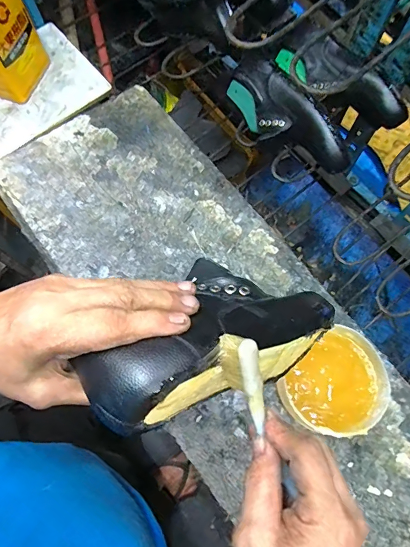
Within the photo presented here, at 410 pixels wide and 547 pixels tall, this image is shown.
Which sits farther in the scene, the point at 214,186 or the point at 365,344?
the point at 214,186

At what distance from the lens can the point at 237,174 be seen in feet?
4.224

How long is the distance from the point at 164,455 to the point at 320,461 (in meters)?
1.045

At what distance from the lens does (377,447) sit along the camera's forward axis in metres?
0.600

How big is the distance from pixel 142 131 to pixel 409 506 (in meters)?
0.761

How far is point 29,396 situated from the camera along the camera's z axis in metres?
0.280

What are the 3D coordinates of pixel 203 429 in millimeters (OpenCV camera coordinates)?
(-3, 232, 595)

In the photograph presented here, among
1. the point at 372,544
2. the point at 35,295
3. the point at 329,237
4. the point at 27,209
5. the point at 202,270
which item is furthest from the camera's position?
the point at 329,237

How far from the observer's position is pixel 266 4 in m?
0.757

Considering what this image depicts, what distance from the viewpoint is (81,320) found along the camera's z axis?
0.257 m

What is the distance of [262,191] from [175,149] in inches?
31.04

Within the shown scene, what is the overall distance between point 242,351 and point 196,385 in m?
0.041

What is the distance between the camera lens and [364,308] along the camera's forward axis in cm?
136.8

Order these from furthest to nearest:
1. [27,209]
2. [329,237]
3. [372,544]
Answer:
[329,237], [27,209], [372,544]

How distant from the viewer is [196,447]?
1.927 ft

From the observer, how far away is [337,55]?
0.718 m

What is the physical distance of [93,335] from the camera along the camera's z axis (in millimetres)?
254

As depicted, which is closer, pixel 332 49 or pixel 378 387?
pixel 378 387

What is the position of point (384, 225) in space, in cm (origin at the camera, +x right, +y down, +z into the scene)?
(47.1, -12.6, 104.8)

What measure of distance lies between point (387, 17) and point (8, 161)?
0.739m

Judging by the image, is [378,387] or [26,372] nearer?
[26,372]

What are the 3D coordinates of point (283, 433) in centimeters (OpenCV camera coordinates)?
(5.6, 11.4, 28.4)

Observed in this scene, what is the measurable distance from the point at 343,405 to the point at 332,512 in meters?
0.360
